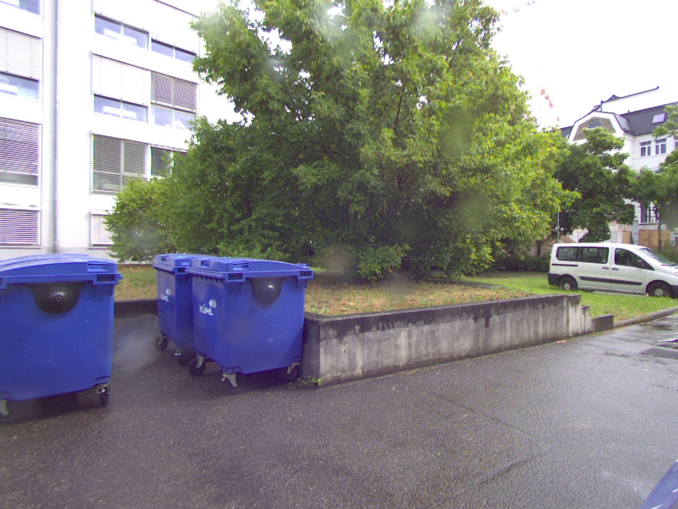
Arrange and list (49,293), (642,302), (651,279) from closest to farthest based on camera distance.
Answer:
1. (49,293)
2. (642,302)
3. (651,279)

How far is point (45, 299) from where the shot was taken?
3600mm

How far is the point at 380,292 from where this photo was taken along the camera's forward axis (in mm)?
7320

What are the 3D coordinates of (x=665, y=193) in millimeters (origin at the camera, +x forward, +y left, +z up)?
(25647, -19829, 3569)

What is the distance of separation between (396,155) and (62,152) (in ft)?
48.9

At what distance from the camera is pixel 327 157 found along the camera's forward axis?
8994 millimetres

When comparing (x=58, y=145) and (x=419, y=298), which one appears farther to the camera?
(x=58, y=145)

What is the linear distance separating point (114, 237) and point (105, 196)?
13.7ft

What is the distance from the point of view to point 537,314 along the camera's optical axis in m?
7.08

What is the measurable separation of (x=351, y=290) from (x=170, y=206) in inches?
205

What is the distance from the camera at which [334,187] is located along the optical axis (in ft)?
27.6

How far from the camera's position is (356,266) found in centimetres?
838

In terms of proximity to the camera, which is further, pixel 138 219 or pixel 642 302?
pixel 138 219

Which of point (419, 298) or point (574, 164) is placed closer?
point (419, 298)

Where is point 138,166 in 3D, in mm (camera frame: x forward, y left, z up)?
(18315, 8480, 3582)

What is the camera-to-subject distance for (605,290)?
46.7 ft

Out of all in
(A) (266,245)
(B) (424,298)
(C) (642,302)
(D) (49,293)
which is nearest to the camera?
(D) (49,293)

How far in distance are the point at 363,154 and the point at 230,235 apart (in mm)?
3971

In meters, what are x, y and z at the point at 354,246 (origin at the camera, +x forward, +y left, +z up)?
(8.81, -0.33, 0.16)

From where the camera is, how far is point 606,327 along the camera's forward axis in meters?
8.57

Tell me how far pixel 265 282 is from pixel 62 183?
1598cm

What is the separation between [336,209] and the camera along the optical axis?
31.5 ft

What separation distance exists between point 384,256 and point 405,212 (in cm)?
280
